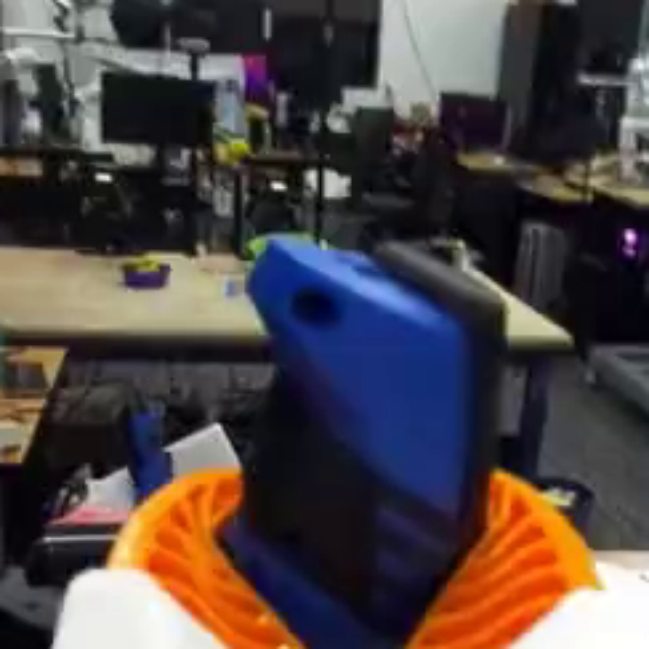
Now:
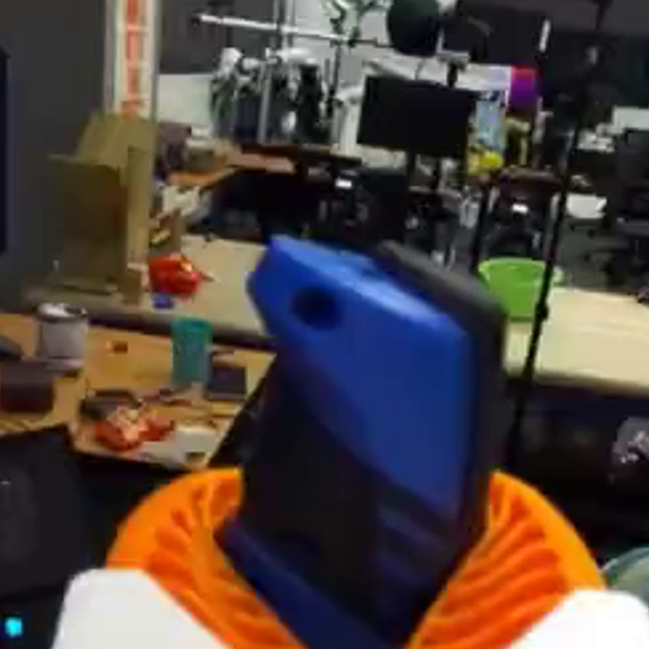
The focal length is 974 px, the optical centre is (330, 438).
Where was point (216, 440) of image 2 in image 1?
[27, 433]
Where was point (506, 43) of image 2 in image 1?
[233, 33]
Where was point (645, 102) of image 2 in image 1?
[370, 81]
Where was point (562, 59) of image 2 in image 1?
[288, 45]
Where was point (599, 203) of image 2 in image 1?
[344, 181]
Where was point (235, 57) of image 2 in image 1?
out of view
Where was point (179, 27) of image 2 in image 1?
out of view
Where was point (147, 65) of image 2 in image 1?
out of view
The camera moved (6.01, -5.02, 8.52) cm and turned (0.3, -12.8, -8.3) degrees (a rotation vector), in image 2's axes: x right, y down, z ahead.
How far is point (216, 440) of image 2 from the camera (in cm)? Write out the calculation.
Same point in image 1: (27, 433)
Lens distortion: small
With the camera's turn undone = (27, 433) rotated by (-0.3, 12.8, 8.3) degrees = (256, 412)
Shift in x = 256 − 216 = 40 px
Pixels from centre = 256 − 330 = -74 px
Depth = (focal length × move right − pixels from centre × move ahead) ÷ shift = (974 × 6.01 − (-74) × 8.52) ÷ 40 = (5853.74 − (-630.48)) ÷ 40 = 6484.22 ÷ 40 = 162.1 cm
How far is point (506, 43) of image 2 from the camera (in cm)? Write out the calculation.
Same point in image 1: (233, 33)
Lens distortion: small
With the camera's turn undone = (233, 33) rotated by (-0.3, 12.8, 8.3) degrees = (511, 41)
Shift in x = 511 − 506 = 5 px, too small to triangulate
Depth ≈ 572.3 cm
